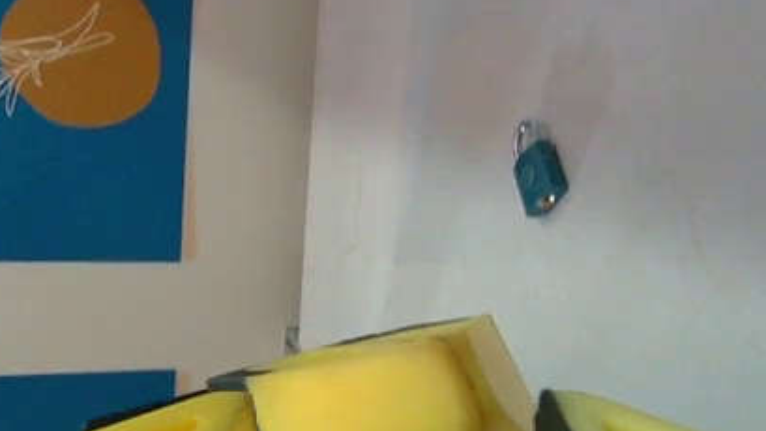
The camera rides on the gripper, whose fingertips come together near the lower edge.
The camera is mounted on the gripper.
1. How far does the small teal padlock at column 538, row 171 sit to either side of the jaws?
(a) 6 cm left (b) 6 cm right
b
2. Question for the scene: gripper goes 10 cm ahead in its facing direction — is the small teal padlock at column 538, row 171 still beyond it?
(a) Yes (b) No
a
